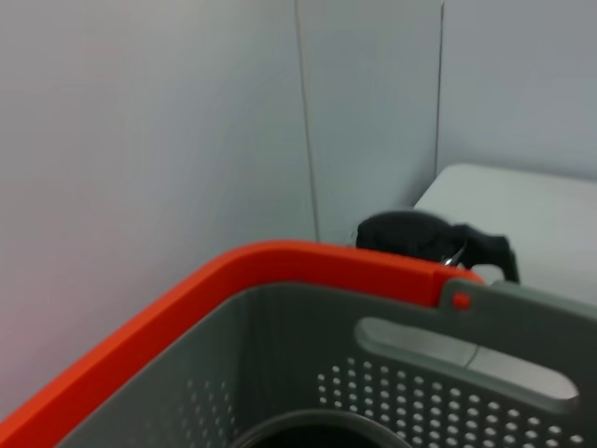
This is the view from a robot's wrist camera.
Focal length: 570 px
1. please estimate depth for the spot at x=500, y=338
27.6 cm
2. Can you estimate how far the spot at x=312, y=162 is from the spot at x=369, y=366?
19.2 cm
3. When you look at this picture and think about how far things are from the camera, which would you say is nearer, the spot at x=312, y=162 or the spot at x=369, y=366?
the spot at x=369, y=366
